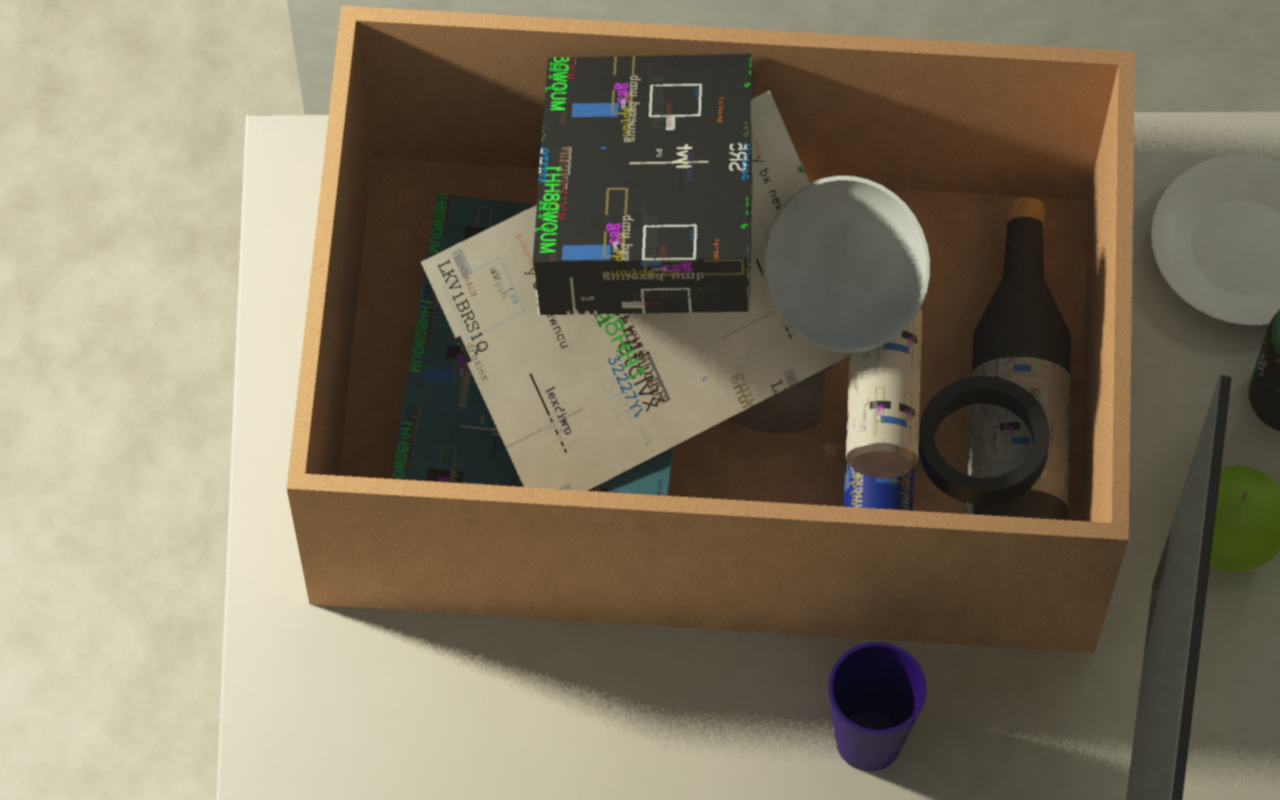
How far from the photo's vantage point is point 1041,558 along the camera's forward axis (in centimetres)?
278.9

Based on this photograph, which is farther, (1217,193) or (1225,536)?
(1217,193)

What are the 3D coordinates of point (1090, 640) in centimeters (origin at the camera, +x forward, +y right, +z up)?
(292.5, 34.0, -18.2)

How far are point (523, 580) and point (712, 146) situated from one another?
1.156 feet

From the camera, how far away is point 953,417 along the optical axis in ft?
9.93

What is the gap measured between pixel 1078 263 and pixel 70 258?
1.37 metres

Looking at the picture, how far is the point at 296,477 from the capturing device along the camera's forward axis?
2767mm

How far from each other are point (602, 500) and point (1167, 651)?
0.42 metres

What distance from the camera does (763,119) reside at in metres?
2.91

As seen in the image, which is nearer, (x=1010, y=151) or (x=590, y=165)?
(x=590, y=165)

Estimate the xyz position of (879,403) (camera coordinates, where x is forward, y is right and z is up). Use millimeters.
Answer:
(2863, 177, -3)

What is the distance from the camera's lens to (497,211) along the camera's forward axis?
302.6 centimetres

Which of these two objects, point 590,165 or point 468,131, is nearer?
point 590,165

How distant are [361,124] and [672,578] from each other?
448mm

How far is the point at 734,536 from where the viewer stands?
278.9 cm

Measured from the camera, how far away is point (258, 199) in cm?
311.1

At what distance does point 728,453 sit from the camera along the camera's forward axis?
3.01m

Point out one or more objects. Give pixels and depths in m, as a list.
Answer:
- bottle (1028, 359): 2.965 m
- can (885, 406): 2.861 m
